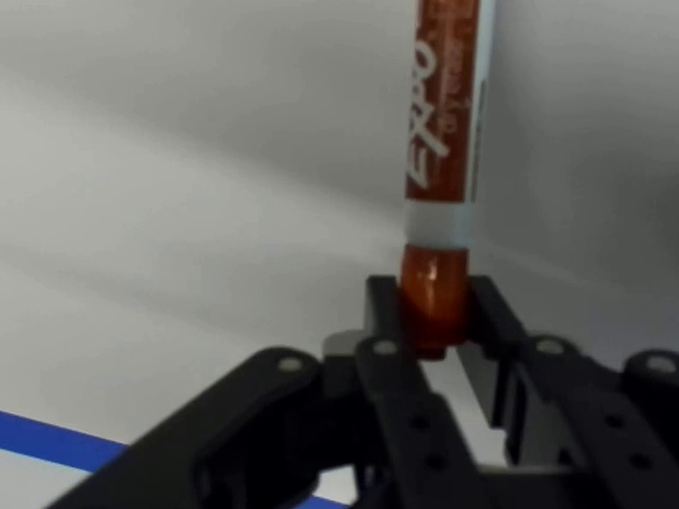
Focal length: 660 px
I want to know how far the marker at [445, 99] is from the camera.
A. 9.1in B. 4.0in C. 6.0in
C
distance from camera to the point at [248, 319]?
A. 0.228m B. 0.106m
A
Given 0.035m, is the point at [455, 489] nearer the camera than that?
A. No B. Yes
A
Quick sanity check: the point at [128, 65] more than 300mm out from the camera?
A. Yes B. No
B
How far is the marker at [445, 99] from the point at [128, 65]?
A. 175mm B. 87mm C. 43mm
B
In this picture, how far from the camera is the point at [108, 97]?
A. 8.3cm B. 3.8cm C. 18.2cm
C
